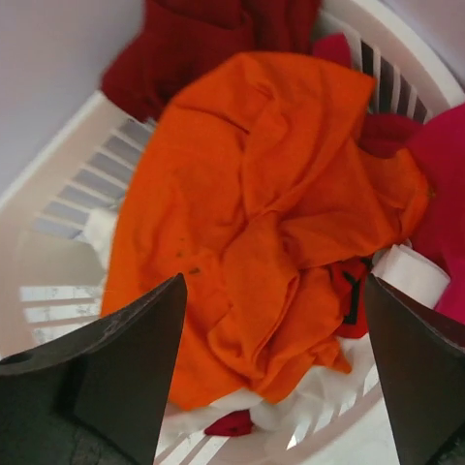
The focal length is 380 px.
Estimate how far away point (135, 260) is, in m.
0.335
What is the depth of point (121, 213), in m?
0.346
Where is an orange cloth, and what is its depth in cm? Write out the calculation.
Position in the image: (255, 189)
Edges: (179, 406), (338, 66)
Apparent span = sqrt((338 - 179)^2 + (406 - 66)^2) = 375 px
Real span: about 30.3 cm
Distance = focal length * real span / apparent span = 380 * 30.3 / 375 = 30.7 cm
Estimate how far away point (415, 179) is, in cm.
26.0
